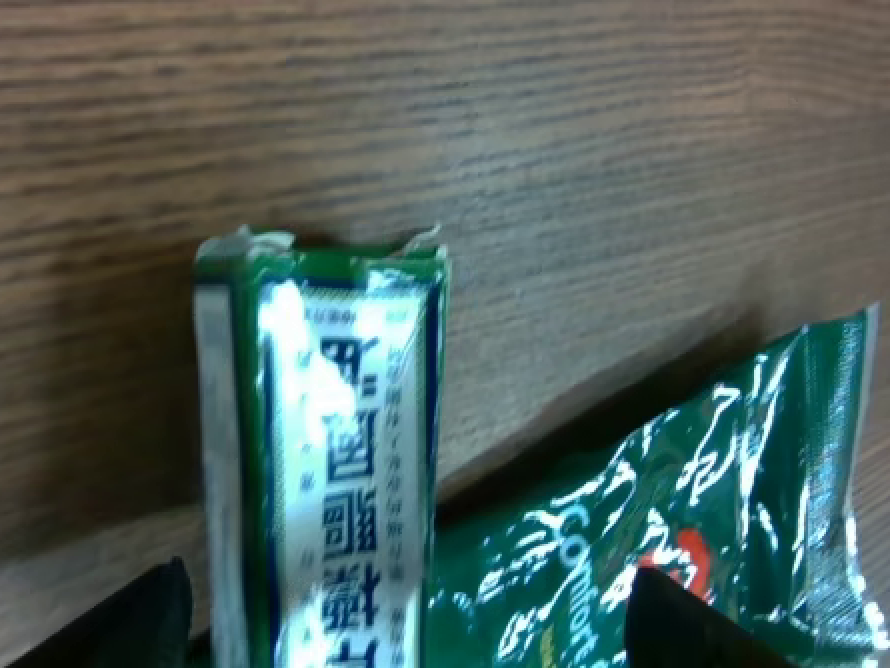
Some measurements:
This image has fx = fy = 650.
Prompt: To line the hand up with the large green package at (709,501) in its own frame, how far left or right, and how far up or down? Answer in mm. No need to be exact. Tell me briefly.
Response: It's 79 millimetres right and 33 millimetres down.

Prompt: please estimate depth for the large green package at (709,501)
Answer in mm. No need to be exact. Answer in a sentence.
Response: In this image, the depth of the large green package at (709,501) is roughly 169 millimetres.

